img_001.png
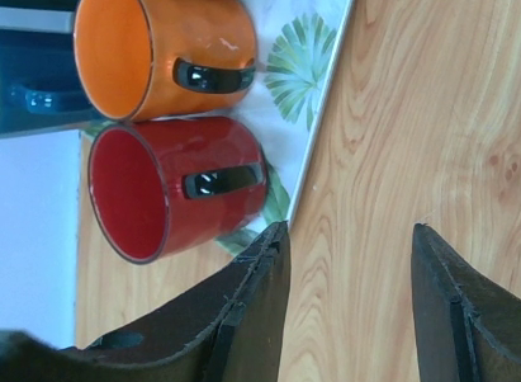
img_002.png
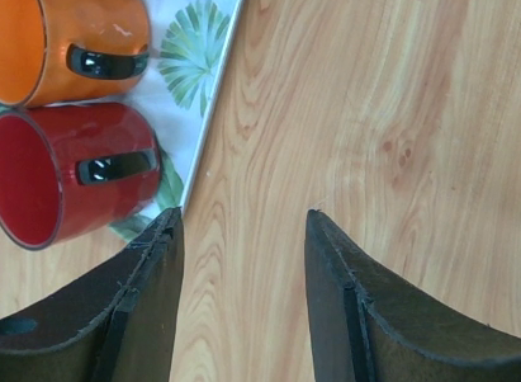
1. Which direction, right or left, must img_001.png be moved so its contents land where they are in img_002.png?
Left
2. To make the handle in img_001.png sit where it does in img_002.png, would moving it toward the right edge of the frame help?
No
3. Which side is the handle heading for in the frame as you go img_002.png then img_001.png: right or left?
Right
